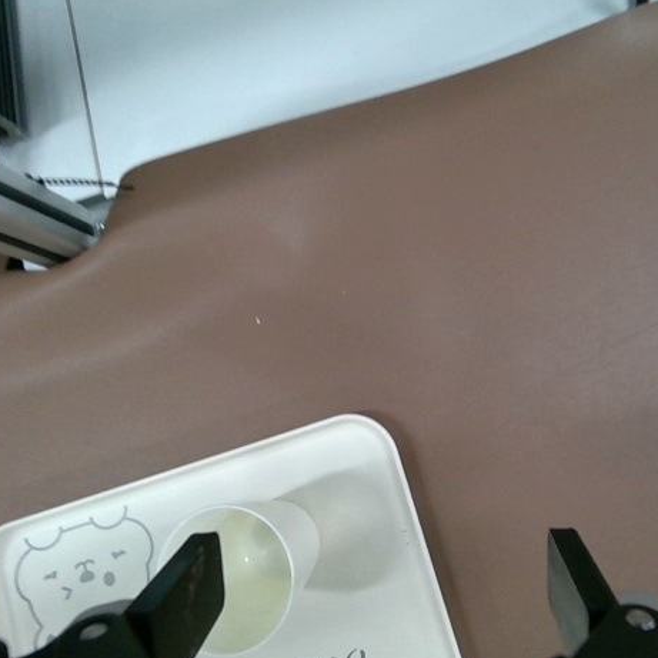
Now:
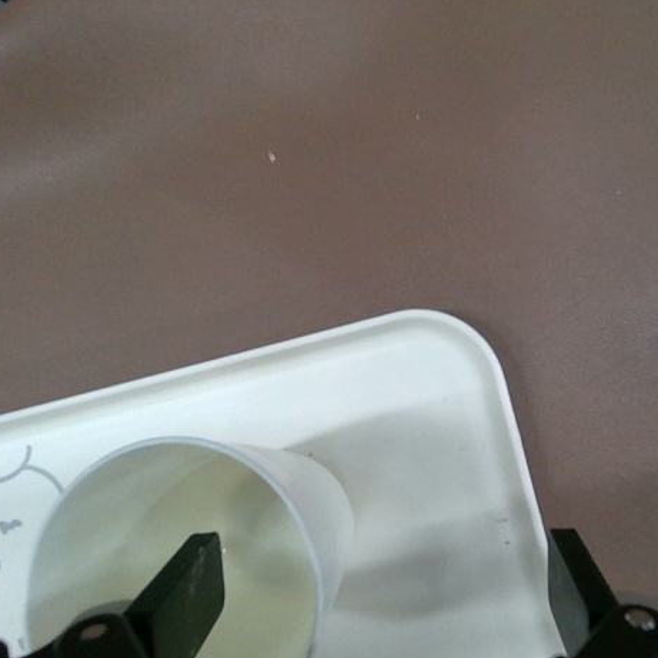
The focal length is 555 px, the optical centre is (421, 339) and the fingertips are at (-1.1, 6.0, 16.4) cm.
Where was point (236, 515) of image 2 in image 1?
[254, 541]
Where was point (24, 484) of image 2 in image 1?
[125, 529]
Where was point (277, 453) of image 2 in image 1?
[271, 503]
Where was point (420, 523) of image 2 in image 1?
[357, 535]
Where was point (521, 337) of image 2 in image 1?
[410, 422]
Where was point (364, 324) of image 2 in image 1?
[316, 425]
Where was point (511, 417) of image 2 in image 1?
[402, 474]
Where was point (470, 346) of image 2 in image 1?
[378, 433]
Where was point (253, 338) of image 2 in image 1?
[252, 435]
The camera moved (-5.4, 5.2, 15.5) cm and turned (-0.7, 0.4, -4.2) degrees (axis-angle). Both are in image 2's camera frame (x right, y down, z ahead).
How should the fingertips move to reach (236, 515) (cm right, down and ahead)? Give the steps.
Match in image 1: (254, 541)
Lens distortion: small
Without the rotation = (254, 541) rotated by (0.7, -0.4, 4.2) degrees = (236, 521)
Parallax in y = 521 − 515 = 6 px, too small to triangulate
Depth ≈ 21.1 cm
Right of the camera = (x − centre x) × depth ÷ focal length = (236 − 421) × 21.1 ÷ 555 = -7.0 cm
Down from the camera = (y − centre y) × depth ÷ focal length = (515 − 339) × 21.1 ÷ 555 = 6.7 cm
From the fingertips = (right, down, depth) − fingertips = (-7.0, 6.7, 21.1) − (-1.1, 6.0, 16.4) = (-5.9, 0.7, 4.7) cm
Between the fingers? no
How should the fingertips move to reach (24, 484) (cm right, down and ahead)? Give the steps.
Match in image 1: (125, 529)
Lens distortion: small
Without the rotation = (125, 529) rotated by (0.7, -0.4, 4.2) degrees = (108, 500)
Parallax in x = 108 − 24 = 84 px
Pixels from centre = 108 − 421 = -313 px
Depth = (focal length × move right − pixels from centre × move ahead) ÷ parallax = (555 × (-5.4) − (-313) × 15.5) ÷ 84 = (-2997 − (-4851.5)) ÷ 84 = 1854.5 ÷ 84 = 22.1 cm
Right of the camera ≈ -16.1 cm
Down from the camera ≈ 5.9 cm
From the fingertips = (right, down, depth) − fingertips = (-16.1, 5.9, 22.1) − (-1.1, 6.0, 16.4) = (-15.0, -0.1, 5.7) cm
Between the fingers? no
